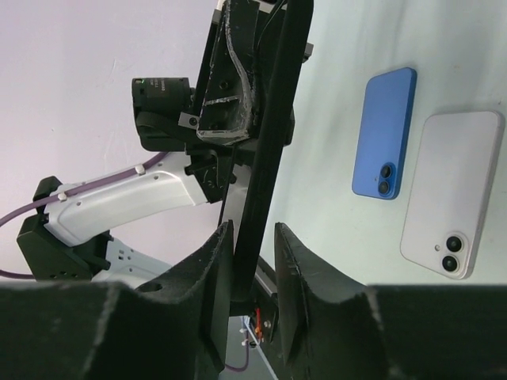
Q1. How long would the blue phone @ x=390, y=90 be if I held it up to a ruler?
A1. My estimate is 145 mm.

Q2. How long would the white phone @ x=460, y=142 be if I held it up to a ruler?
A2. My estimate is 146 mm.

Q3. What does the white phone @ x=460, y=142 measure across?
A3. Something like 72 mm.

Q4. What is the distance between the camera and the white phone @ x=460, y=142?
A4. Roughly 275 mm.

Q5. From where this photo was taken, how far away is the blue phone @ x=390, y=90?
A5. 352 mm, roughly.

